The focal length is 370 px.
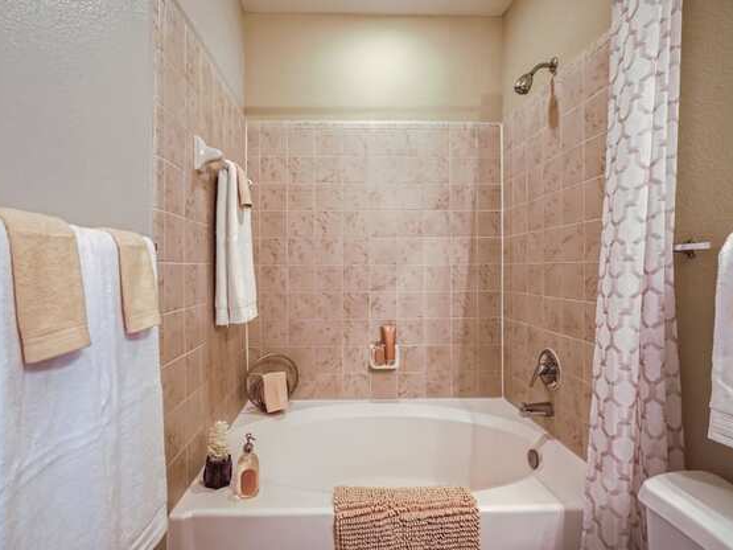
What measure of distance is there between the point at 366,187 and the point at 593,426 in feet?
5.13

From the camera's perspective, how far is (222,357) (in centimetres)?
171

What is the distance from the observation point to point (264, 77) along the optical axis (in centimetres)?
215

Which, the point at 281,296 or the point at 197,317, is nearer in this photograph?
the point at 197,317

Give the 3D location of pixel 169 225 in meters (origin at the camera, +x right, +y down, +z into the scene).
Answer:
(-0.64, -0.16, 1.18)

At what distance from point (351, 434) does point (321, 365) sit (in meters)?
0.41

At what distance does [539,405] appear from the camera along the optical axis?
1.69m

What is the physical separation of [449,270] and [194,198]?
143cm

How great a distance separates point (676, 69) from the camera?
104 centimetres

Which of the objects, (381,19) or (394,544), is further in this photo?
(381,19)

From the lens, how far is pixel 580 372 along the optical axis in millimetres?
1487

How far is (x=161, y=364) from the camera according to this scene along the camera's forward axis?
1.10 meters

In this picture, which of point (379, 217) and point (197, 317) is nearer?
point (197, 317)

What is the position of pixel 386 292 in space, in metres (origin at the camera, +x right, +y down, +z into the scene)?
(0.11, 0.11, 2.18)

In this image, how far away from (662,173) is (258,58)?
81.2 inches

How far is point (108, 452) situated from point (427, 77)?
2298 mm

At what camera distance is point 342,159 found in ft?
7.08

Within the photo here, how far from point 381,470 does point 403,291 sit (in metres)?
0.98

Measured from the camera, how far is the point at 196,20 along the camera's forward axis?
141cm

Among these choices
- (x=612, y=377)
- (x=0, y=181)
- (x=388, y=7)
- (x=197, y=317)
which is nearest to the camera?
(x=0, y=181)

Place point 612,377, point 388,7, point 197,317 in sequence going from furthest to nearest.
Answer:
point 388,7 → point 197,317 → point 612,377

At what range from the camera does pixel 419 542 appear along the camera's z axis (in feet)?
3.80

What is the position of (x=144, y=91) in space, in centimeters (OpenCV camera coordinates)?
(-64, -53, 104)
